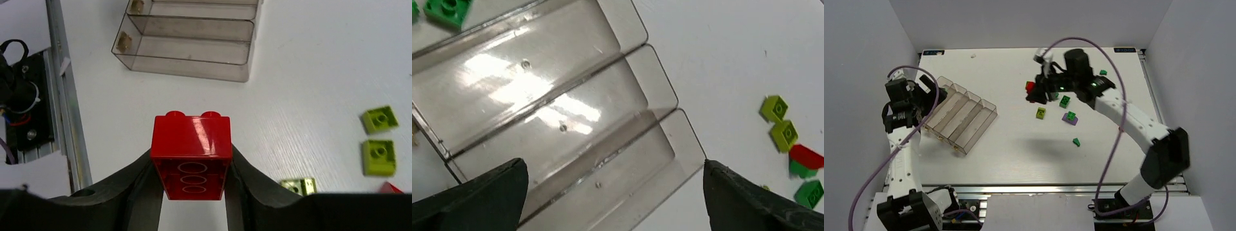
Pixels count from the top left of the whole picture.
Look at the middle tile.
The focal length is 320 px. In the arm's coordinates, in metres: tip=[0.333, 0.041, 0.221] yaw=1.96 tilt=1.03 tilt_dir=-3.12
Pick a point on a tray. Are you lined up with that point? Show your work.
Tray: at (575, 95)
Spot straight below the gripper: (519, 153)
Offset right in the image ≈ 0.060 m
Offset up in the image ≈ 0.064 m
Image right, in the arm's axes = (cos(yaw), sin(yaw)) = (cos(1.96), sin(1.96)) = (-0.379, 0.925)
Image up, in the arm's axes = (-sin(yaw), cos(yaw)) = (-0.925, -0.379)
Move = offset right × image right + offset up × image up = 0.060 × (-0.379, 0.925) + 0.064 × (-0.925, -0.379) = (-0.082, 0.031) m
Target = tip + move = (0.333, 0.041) + (-0.082, 0.031) = (0.251, 0.072) m
Distance to move = √((-0.082)² + 0.031²) = 0.088 m
Lined up (within 0.02 m)? 0.088 ≥ 0.02, so no
